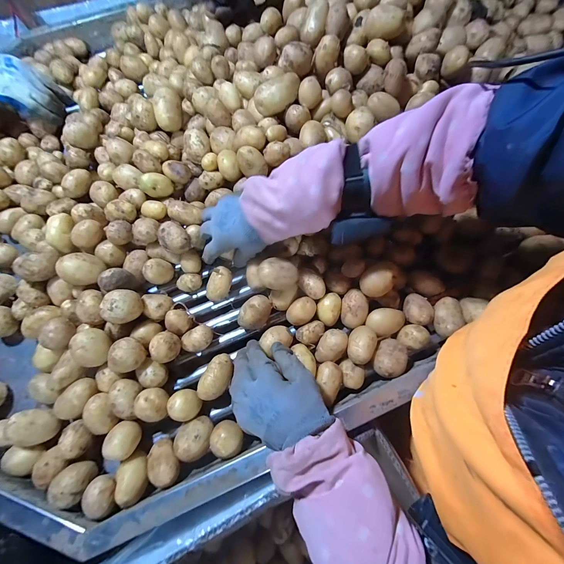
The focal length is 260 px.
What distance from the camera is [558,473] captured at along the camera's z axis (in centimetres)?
10.2

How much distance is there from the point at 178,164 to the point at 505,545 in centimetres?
53.7

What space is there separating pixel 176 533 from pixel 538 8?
1220mm

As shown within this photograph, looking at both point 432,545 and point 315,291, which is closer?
point 432,545

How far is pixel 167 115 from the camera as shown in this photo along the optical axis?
46.2 centimetres

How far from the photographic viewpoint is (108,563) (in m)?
0.305

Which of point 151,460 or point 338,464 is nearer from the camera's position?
point 338,464

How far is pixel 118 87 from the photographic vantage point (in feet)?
1.738

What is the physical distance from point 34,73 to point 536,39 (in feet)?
3.307

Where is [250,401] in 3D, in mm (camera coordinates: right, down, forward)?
(-35, 133, 287)

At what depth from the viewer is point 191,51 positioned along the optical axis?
552 mm

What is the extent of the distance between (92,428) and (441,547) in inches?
15.84

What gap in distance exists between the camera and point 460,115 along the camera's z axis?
228mm

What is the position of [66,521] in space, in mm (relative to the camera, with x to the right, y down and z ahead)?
(-240, 267, 288)

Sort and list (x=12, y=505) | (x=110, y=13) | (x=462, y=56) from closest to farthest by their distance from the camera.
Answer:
(x=12, y=505), (x=462, y=56), (x=110, y=13)

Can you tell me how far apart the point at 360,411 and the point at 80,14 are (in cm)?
100.0

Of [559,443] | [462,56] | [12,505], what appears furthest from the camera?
[462,56]

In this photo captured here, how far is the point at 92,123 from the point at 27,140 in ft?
0.522

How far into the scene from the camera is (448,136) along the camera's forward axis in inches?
9.23

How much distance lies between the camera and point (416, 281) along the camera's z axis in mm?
394

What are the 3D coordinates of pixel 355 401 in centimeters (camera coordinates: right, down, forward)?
(9.4, 15.2, 32.8)

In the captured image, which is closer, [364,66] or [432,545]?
[432,545]

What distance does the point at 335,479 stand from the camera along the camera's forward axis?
23.4cm
